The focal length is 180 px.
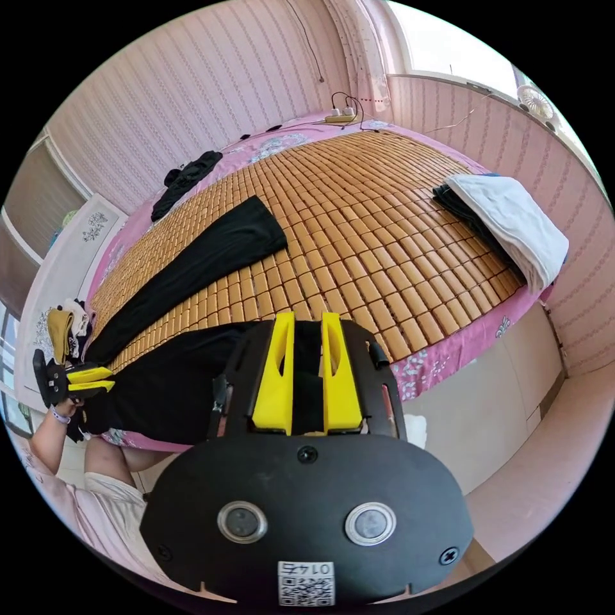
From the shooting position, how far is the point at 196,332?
25.7 cm

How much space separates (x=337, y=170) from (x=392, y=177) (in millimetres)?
143

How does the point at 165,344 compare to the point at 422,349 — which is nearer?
the point at 422,349

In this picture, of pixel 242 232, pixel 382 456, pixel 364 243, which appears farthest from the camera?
pixel 242 232

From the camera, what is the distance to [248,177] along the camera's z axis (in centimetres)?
48.1

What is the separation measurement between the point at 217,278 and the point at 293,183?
30.4 centimetres

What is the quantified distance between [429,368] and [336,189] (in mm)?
370

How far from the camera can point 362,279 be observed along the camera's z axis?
9.04 inches

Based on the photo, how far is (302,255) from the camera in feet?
0.891

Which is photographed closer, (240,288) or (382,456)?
(382,456)

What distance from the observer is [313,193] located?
0.339 metres

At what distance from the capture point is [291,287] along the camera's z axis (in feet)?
0.820

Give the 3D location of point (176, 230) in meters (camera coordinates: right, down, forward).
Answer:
(-0.439, -0.277, 0.463)

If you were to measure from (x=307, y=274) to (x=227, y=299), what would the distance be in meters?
0.134

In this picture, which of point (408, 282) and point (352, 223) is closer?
point (408, 282)

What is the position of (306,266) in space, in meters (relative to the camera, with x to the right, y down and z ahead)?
(-0.003, -0.070, 0.258)

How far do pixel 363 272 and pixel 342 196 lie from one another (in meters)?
0.194

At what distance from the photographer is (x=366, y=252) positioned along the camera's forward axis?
24.5cm

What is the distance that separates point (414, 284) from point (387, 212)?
0.496 ft

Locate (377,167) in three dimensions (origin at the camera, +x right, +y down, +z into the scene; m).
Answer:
(0.174, -0.366, 0.342)

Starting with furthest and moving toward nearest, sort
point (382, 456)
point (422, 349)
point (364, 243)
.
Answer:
point (364, 243)
point (422, 349)
point (382, 456)

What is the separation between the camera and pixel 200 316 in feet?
0.899

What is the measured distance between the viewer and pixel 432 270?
209 millimetres
